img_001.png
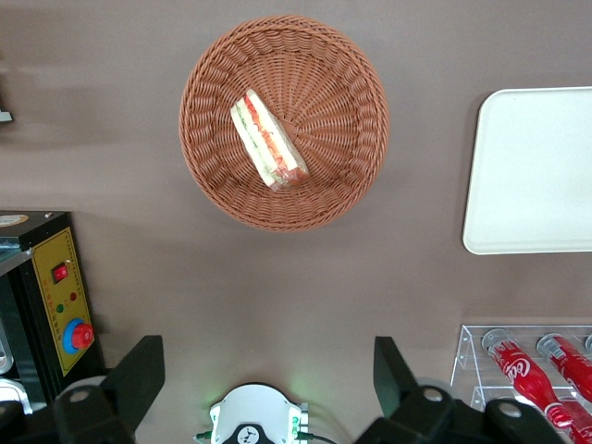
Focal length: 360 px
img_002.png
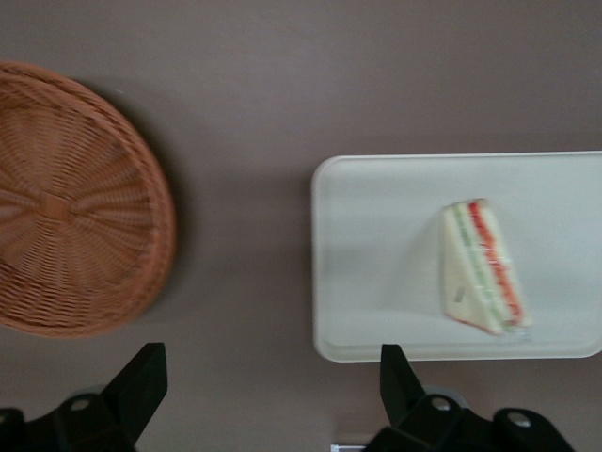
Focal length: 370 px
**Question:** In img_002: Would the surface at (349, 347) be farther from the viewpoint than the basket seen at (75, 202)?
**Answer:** yes

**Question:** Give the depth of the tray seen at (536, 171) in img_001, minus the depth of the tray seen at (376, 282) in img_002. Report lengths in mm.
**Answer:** 119 mm

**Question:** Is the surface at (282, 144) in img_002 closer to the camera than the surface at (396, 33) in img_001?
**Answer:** yes

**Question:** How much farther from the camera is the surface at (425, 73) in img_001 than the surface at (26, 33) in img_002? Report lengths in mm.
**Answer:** 150 mm

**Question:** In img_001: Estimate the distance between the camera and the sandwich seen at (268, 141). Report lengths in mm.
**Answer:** about 463 mm

